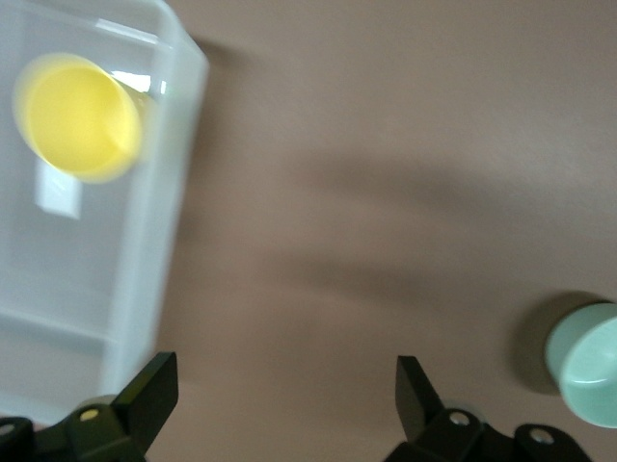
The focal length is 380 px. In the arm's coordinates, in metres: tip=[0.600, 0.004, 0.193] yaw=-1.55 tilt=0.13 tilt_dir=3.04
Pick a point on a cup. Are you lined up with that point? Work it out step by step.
Cup: at (594, 360)
Spot straight below the gripper: (303, 255)
Gap right in the image ≈ 0.296 m
Gap up in the image ≈ -0.118 m
Image right, in the arm's axes = (cos(yaw), sin(yaw)) = (cos(-1.55), sin(-1.55)) = (0.021, -1.000)
Image up, in the arm's axes = (-sin(yaw), cos(yaw)) = (1.000, 0.021)
Move = gap right · image right + gap up · image up = 0.296 · (0.021, -1.000) + (-0.118) · (1.000, 0.021) = (-0.112, -0.298) m
New position = tip + move = (0.600, 0.004) + (-0.112, -0.298) = (0.488, -0.294) m
Distance to move = √((-0.112)² + (-0.298)²) = 0.318 m
Lined up (within 0.02 m)? 0.318 ≥ 0.02, so no
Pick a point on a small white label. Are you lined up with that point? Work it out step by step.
Small white label: at (56, 188)
Spot straight below the gripper: (303, 255)
Gap right in the image ≈ -0.230 m
Gap up in the image ≈ 0.070 m
Image right, in the arm's axes = (cos(yaw), sin(yaw)) = (cos(-1.55), sin(-1.55)) = (0.021, -1.000)
Image up, in the arm's axes = (-sin(yaw), cos(yaw)) = (1.000, 0.021)
Move = gap right · image right + gap up · image up = -0.230 · (0.021, -1.000) + 0.070 · (1.000, 0.021) = (0.065, 0.231) m
New position = tip + move = (0.600, 0.004) + (0.065, 0.231) = (0.665, 0.235) m
Distance to move = √(0.065² + 0.231²) = 0.240 m
Lined up (within 0.02 m)? 0.240 ≥ 0.02, so no
